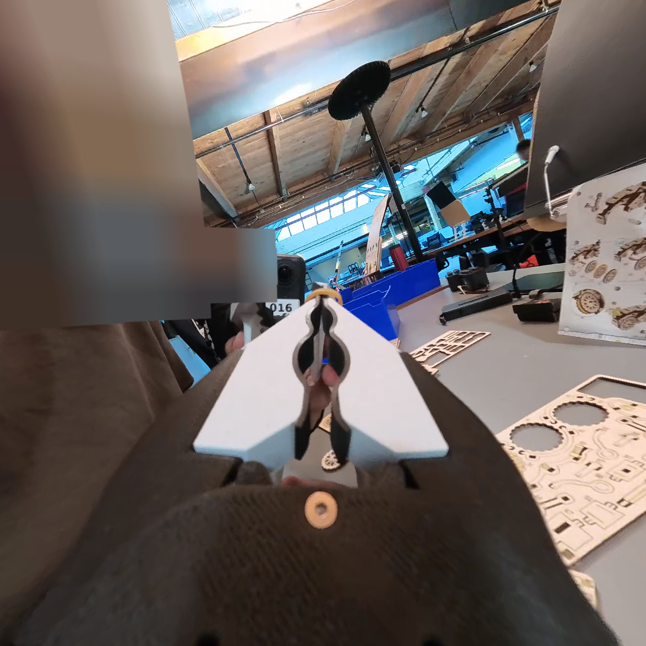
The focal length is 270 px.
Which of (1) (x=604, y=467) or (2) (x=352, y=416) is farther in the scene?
(1) (x=604, y=467)

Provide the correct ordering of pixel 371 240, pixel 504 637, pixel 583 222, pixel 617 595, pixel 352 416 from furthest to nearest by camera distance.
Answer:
pixel 371 240, pixel 583 222, pixel 617 595, pixel 352 416, pixel 504 637

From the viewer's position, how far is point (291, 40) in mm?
2117

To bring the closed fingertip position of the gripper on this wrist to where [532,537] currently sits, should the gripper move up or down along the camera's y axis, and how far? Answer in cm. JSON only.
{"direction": "down", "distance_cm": 5.4}

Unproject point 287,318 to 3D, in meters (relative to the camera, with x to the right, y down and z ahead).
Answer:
(-0.015, -0.002, 0.112)

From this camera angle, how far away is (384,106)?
4918 millimetres

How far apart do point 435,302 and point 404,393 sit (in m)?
0.79

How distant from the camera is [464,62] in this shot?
15.129 ft

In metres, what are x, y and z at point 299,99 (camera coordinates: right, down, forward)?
(-0.311, -3.015, 3.660)

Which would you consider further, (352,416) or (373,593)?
(352,416)

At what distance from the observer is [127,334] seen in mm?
281

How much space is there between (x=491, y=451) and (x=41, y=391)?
0.25 metres

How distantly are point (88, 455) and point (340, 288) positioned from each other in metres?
2.35

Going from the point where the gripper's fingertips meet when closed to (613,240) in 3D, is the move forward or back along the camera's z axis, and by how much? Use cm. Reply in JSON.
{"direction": "forward", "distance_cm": 11.5}

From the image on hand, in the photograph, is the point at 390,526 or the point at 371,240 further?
the point at 371,240

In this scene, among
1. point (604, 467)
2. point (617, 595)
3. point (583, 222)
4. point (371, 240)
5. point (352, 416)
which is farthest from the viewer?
point (371, 240)

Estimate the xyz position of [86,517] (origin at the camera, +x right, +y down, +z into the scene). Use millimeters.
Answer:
(-138, 113, 157)

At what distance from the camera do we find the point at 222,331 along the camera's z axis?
743 mm

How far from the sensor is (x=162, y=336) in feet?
1.17

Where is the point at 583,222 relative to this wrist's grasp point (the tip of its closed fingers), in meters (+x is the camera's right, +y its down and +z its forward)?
(0.278, -0.093, 0.137)

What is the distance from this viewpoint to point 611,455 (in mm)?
173

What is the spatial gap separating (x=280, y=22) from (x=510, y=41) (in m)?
4.90

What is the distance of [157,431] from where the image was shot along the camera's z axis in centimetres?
6.7

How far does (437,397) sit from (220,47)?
9.822 feet

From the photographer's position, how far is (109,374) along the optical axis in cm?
22.3

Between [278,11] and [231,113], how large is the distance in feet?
2.40

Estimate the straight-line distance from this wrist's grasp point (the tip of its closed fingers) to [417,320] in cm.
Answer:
59.9
